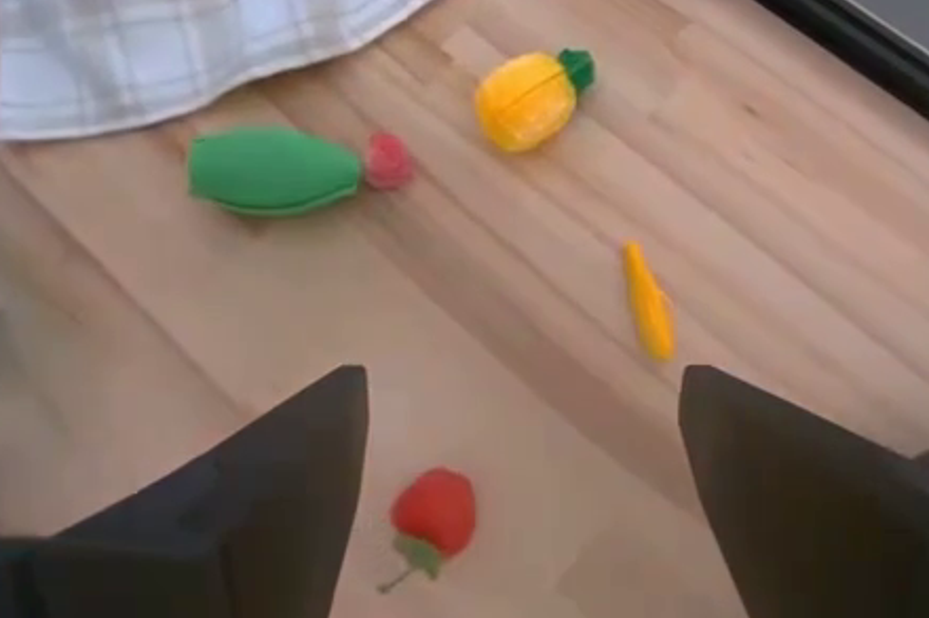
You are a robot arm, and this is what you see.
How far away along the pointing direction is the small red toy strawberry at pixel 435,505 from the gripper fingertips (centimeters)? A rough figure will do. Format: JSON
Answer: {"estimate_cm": 17}
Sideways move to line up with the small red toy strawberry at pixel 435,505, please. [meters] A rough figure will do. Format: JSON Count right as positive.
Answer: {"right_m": -0.03}
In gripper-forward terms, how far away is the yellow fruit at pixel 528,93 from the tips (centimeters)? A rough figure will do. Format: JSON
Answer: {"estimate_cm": 28}
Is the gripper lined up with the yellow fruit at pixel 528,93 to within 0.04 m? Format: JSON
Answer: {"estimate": true}
